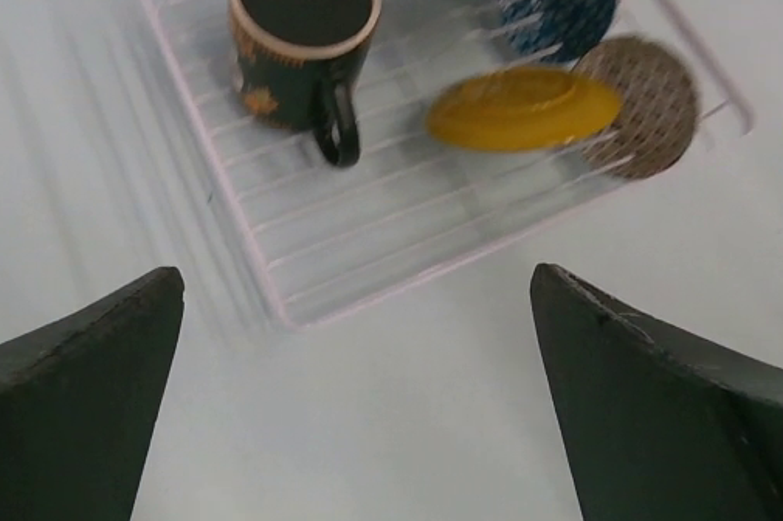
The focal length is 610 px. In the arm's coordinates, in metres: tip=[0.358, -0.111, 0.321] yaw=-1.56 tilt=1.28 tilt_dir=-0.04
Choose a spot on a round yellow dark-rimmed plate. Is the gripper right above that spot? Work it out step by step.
Round yellow dark-rimmed plate: pixel (523, 109)
Spot straight below the gripper: (290, 401)
Error right in the picture ~ 0.158 m
Error up in the picture ~ 0.198 m
Picture right, in the arm's axes = (cos(yaw), sin(yaw)) = (cos(-1.56), sin(-1.56)) = (0.011, -1.000)
Picture up, in the arm's axes = (-sin(yaw), cos(yaw)) = (1.000, 0.011)
Move = error right * picture right + error up * picture up = 0.158 * (0.011, -1.000) + 0.198 * (1.000, 0.011) = (0.200, -0.156) m
New position = tip + move = (0.358, -0.111) + (0.200, -0.156) = (0.558, -0.267) m
Distance to move = sqrt(0.200**2 + (-0.156)**2) = 0.254 m
Lined up (within 0.02 m)? 0.254 >= 0.02, so no
